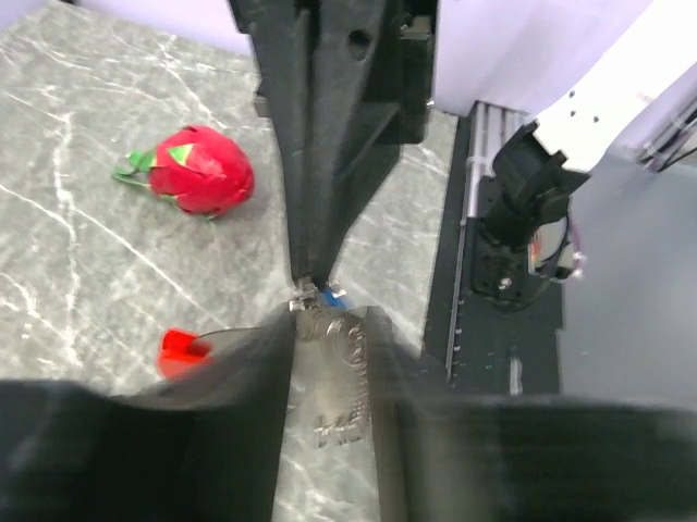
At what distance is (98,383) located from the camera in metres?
0.37

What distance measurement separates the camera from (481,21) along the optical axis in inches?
24.47

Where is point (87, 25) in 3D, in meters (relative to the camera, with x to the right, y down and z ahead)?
(-0.415, -0.381, 0.674)

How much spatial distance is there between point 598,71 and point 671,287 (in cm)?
32.5

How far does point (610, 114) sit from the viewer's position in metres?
0.38

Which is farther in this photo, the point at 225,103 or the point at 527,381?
the point at 225,103

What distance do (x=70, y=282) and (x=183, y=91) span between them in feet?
1.10

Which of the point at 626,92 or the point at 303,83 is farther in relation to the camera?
the point at 626,92

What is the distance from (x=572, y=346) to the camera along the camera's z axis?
0.47m

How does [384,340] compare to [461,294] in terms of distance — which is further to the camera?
[461,294]

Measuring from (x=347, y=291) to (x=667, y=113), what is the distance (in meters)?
0.59

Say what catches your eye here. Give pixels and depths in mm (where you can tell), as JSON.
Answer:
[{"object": "blue key", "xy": [330, 294], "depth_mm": 150}, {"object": "red toy fruit", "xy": [202, 169], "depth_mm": 426}, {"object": "keyring", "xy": [332, 381]}]

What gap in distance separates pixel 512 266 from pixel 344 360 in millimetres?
412

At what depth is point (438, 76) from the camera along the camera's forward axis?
0.70 meters

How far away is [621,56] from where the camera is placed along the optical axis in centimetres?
36.4

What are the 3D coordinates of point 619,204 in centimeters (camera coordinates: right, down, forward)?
(40.3, -8.7, 62.6)

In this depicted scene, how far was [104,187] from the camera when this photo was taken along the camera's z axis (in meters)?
0.50

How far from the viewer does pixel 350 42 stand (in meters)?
0.13
